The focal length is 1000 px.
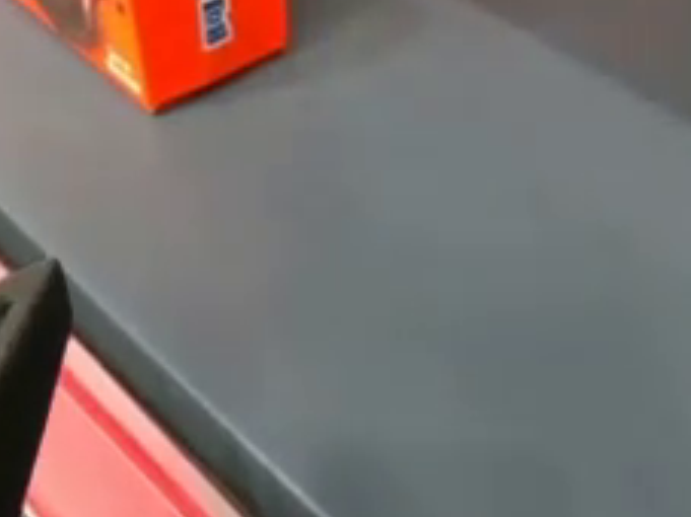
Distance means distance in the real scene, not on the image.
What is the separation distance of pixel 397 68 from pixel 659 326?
0.324ft

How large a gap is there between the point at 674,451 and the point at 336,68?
13.0 cm

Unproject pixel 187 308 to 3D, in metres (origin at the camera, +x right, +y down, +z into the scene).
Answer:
(-0.032, 0.011, 0.200)

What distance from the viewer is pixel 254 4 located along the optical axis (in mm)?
237

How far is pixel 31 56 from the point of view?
0.855 feet

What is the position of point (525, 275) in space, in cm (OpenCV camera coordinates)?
(3.7, 0.4, 20.4)

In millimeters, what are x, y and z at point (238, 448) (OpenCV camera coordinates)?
(-19, 35, 178)

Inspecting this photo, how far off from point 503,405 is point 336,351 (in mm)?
34

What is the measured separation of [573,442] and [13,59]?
6.84 inches

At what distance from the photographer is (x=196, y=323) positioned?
0.197 meters

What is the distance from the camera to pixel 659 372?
0.608 feet

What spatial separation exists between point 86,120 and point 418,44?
0.086 m

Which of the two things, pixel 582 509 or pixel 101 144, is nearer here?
pixel 582 509

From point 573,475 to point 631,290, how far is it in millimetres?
48

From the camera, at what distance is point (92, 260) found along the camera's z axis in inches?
8.24

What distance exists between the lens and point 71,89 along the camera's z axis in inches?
9.85

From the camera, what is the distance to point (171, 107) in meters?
0.244

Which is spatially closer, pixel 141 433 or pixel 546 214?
pixel 141 433

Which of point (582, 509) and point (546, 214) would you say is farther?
point (546, 214)

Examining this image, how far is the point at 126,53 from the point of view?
231 mm

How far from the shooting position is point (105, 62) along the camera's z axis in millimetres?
241
